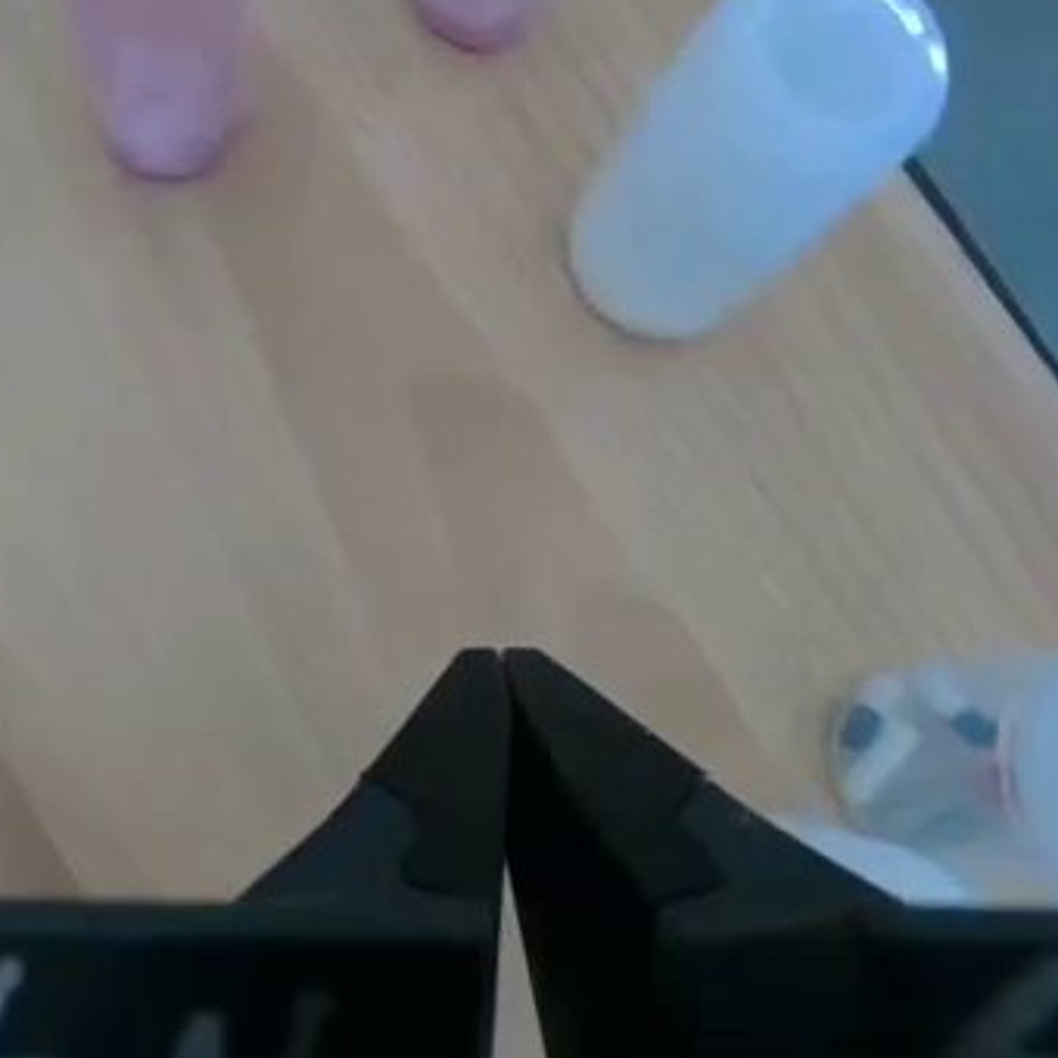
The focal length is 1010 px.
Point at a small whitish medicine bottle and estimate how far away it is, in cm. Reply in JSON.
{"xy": [791, 107], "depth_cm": 12.7}
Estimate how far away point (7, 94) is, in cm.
17.2
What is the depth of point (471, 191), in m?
0.18
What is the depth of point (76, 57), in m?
0.17
